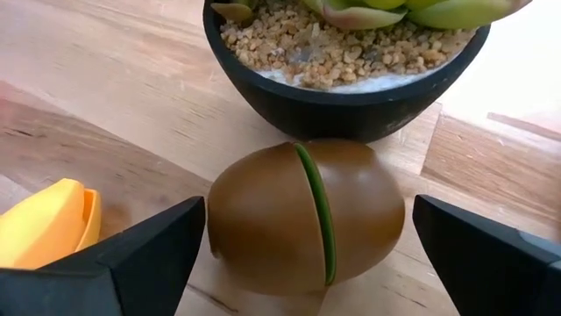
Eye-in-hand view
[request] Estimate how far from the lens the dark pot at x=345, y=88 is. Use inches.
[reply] Approximately 3.2 inches
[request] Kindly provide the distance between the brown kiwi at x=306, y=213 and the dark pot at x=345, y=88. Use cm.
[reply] Approximately 3.7 centimeters
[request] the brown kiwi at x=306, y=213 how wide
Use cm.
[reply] Approximately 6.1 centimeters
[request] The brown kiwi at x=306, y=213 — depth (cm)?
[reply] Approximately 7.7 centimeters
